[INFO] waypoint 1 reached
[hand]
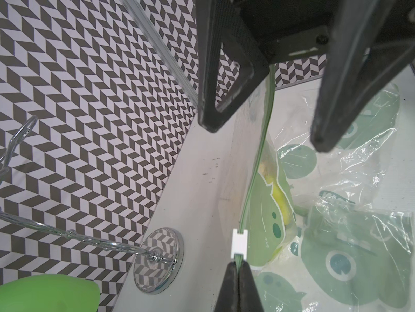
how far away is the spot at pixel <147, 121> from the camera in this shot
0.623m.
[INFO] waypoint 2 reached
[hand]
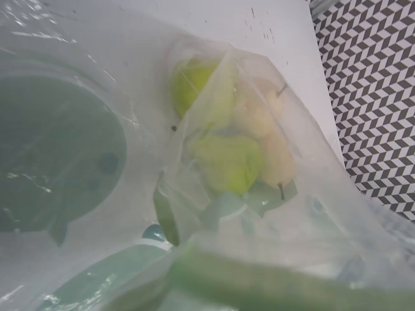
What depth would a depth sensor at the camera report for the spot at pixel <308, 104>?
0.525m.
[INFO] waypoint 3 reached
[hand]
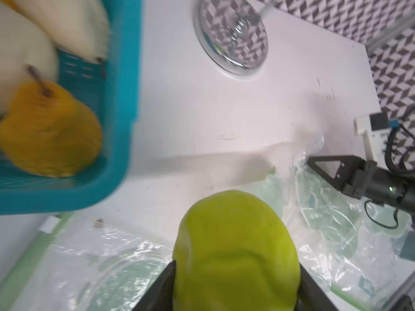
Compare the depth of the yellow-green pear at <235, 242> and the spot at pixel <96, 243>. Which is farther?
The spot at pixel <96, 243>.
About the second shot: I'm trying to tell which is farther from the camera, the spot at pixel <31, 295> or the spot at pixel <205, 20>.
The spot at pixel <205, 20>.
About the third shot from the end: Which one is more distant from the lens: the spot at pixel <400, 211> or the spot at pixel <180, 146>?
The spot at pixel <180, 146>.
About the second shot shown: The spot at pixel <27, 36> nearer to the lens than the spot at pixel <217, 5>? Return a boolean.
True
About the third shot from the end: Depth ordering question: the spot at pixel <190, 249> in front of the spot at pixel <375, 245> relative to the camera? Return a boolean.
False
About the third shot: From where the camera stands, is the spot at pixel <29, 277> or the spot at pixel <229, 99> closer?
The spot at pixel <29, 277>.
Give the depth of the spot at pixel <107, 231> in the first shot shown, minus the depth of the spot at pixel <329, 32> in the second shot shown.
-0.115m.
